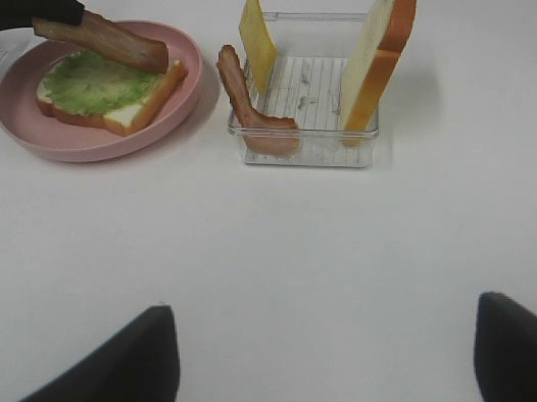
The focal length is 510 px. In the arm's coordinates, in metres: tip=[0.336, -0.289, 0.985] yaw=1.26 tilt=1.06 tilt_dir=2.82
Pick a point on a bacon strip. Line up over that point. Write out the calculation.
Bacon strip: pixel (97, 34)
Where the gripper would land: below the image
Gap right in the image ~ -0.191 m
Gap up in the image ~ 0.367 m
Image right, in the arm's axes = (cos(yaw), sin(yaw)) = (cos(1.26), sin(1.26)) = (0.306, 0.952)
Image up, in the arm's axes = (-sin(yaw), cos(yaw)) = (-0.952, 0.306)
Move = gap right * image right + gap up * image up = -0.191 * (0.306, 0.952) + 0.367 * (-0.952, 0.306) = (-0.408, -0.070) m
Goal = tip + move = (0.336, -0.289) + (-0.408, -0.070) = (-0.072, -0.359) m
Length of the move = sqrt((-0.408)**2 + (-0.070)**2) = 0.414 m
Lined up before the move (within 0.02 m)? 0.414 >= 0.02, so no
